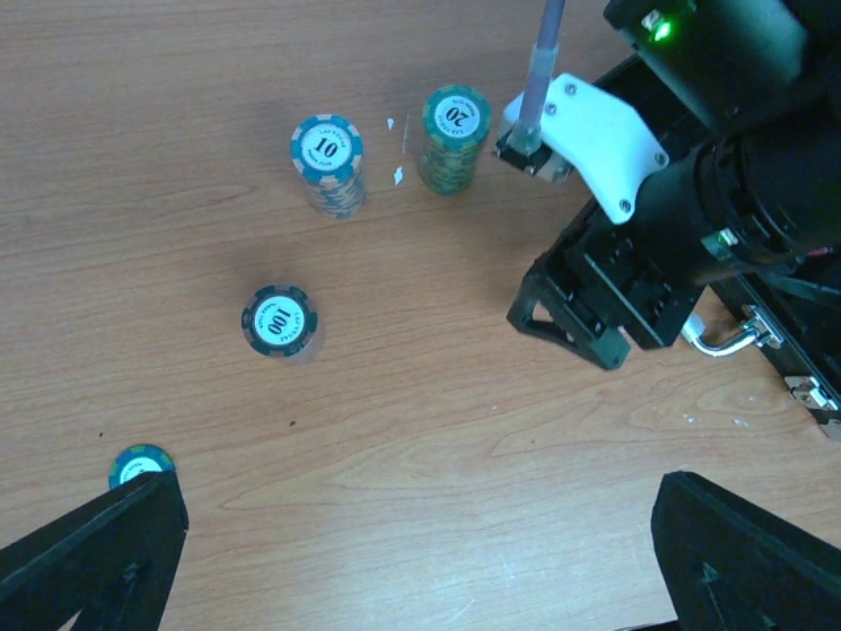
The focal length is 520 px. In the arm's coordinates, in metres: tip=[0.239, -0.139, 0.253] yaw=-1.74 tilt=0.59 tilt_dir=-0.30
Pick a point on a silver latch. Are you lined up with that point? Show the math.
Silver latch: at (807, 391)
Spot straight below the gripper: (387, 426)
Error right in the picture: about 0.271 m
Error up in the picture: about 0.023 m
Picture right, in the arm's axes = (cos(yaw), sin(yaw)) = (cos(-1.74), sin(-1.74)) = (-0.168, -0.986)
Picture up, in the arm's axes = (-sin(yaw), cos(yaw)) = (0.986, -0.168)
Move = error right * picture right + error up * picture up = 0.271 * (-0.168, -0.986) + 0.023 * (0.986, -0.168) = (-0.023, -0.271) m
New position = tip + move = (0.239, -0.139) + (-0.023, -0.271) = (0.216, -0.410) m
Distance to move = sqrt((-0.023)^2 + (-0.271)^2) = 0.272 m
Lined up (within 0.02 m)? 0.272 >= 0.02, so no
